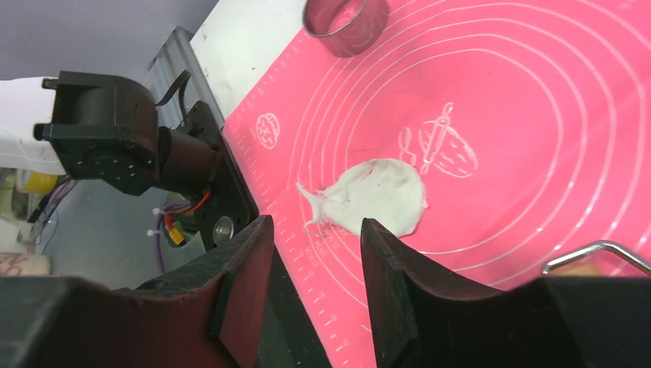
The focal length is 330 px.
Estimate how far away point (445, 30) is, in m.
0.247
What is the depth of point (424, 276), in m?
0.081
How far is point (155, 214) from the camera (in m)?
0.428
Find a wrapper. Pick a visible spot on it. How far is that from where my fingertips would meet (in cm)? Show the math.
Where the fingertips would meet: at (316, 224), depth: about 14.9 cm
Wrapper: at (381, 195), depth: about 23.8 cm
Forward = object depth - fingertip depth = 23.8 - 14.9 = 8.9 cm
Right of the fingertips: about 4.5 cm
Down from the fingertips: about -0.9 cm
Total distance = sqrt(forward^2 + right^2 + down^2) = sqrt(8.9^2 + 4.5^2 + (-0.9)^2) = 10.0 cm
